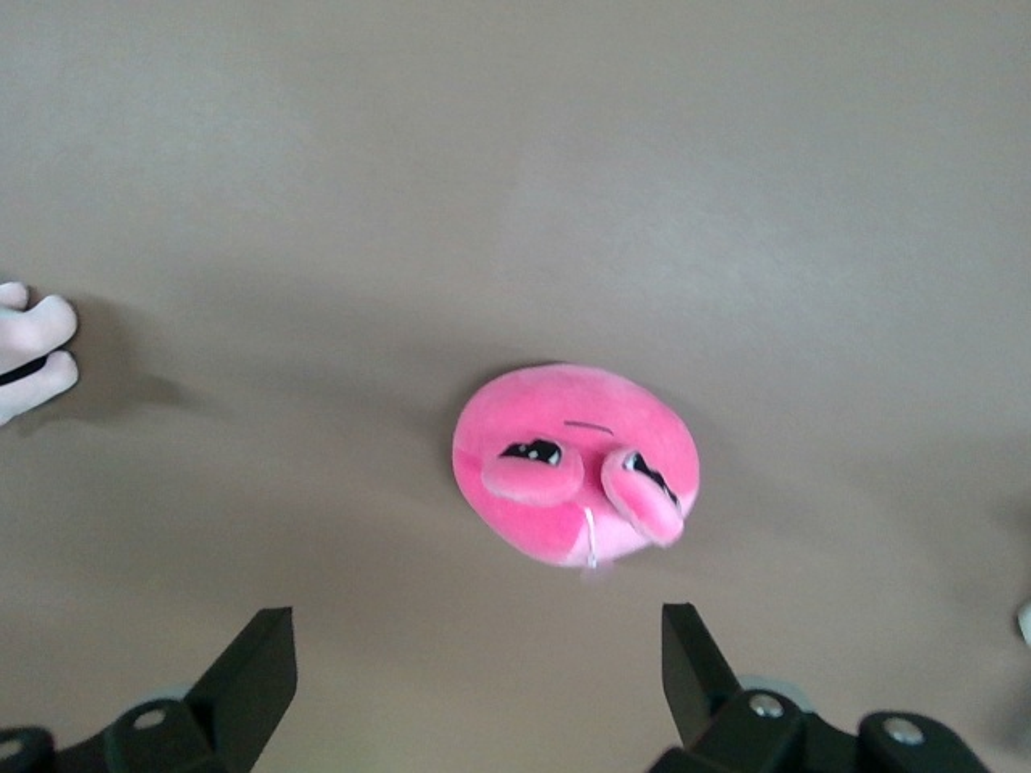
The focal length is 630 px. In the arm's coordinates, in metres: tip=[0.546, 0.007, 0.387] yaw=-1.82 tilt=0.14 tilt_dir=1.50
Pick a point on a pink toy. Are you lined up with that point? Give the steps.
Pink toy: pixel (575, 464)
Going straight down, the gripper lands at: (553, 422)
Gap right in the picture: about 0.018 m
Gap up in the picture: about -0.016 m
Picture right, in the arm's axes = (cos(yaw), sin(yaw)) = (cos(-1.82), sin(-1.82)) = (-0.247, -0.969)
Picture up, in the arm's axes = (-sin(yaw), cos(yaw)) = (0.969, -0.247)
Move = gap right * picture right + gap up * picture up = 0.018 * (-0.247, -0.969) + (-0.016) * (0.969, -0.247) = (-0.020, -0.013) m
Target = tip + move = (0.546, 0.007) + (-0.020, -0.013) = (0.526, -0.006) m
Distance to move = sqrt((-0.020)^2 + (-0.013)^2) = 0.024 m
Lined up (within 0.02 m)? 0.024 >= 0.02, so no
